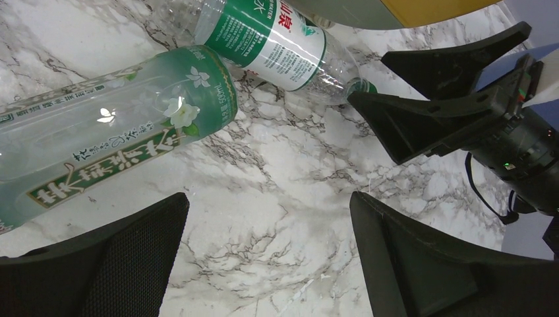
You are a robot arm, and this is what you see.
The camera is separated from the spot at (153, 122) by 6.8 in.
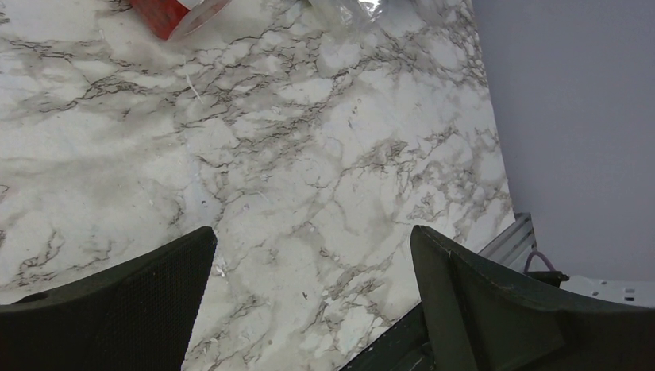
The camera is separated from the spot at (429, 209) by 19.3 in.
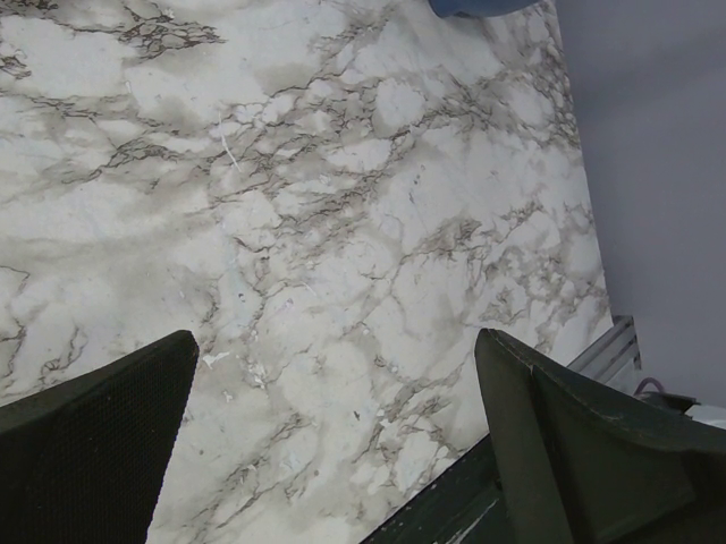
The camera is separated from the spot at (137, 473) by 4.2 in.
